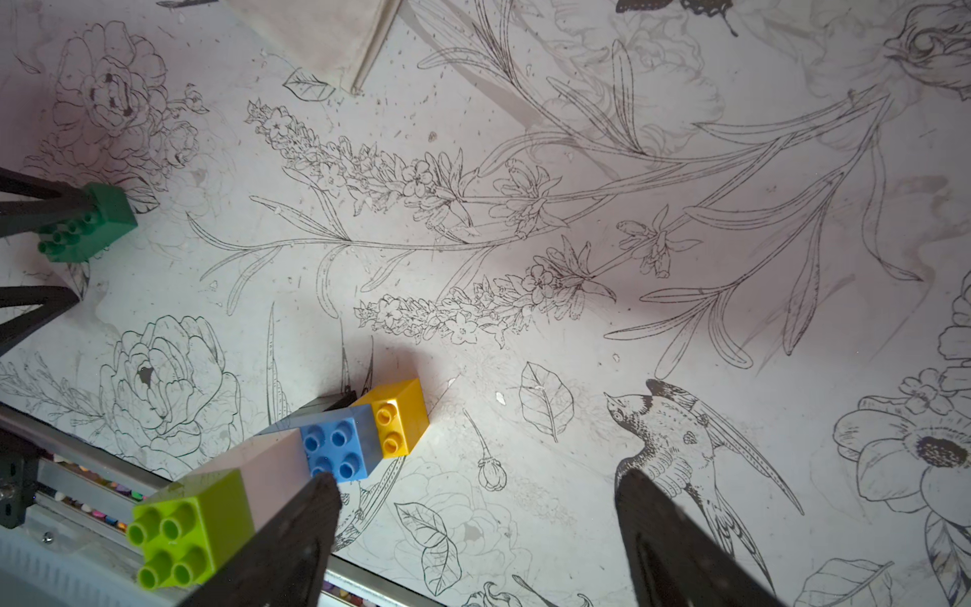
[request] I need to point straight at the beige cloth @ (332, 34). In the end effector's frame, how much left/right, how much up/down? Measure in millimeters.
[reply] left 96mm, up 131mm
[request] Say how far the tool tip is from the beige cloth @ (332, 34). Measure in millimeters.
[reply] 261mm
